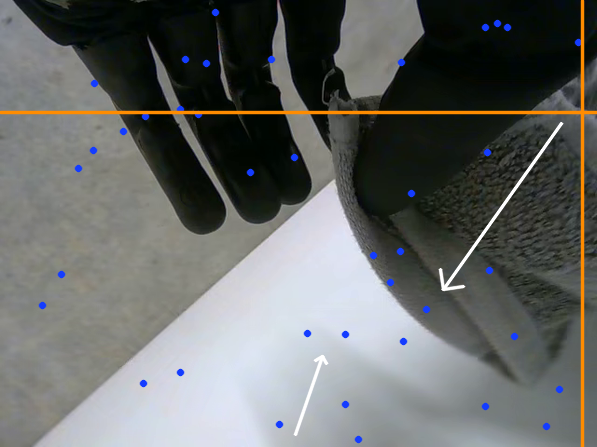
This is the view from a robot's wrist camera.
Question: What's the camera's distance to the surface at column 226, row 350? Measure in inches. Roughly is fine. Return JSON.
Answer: {"estimate_in": 18}

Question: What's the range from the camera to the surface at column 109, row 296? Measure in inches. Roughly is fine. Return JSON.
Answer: {"estimate_in": 23}

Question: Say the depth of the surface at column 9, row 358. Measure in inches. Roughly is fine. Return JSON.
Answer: {"estimate_in": 21}

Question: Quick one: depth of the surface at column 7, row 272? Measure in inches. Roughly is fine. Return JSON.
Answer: {"estimate_in": 21}

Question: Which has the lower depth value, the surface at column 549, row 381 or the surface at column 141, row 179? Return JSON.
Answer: {"estimate": "surface at column 549, row 381"}

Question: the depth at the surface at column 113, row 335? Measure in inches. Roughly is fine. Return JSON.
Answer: {"estimate_in": 24}

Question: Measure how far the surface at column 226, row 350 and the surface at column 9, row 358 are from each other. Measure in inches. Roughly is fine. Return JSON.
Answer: {"estimate_in": 14}

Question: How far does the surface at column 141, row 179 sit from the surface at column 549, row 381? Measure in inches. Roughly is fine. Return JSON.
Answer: {"estimate_in": 23}

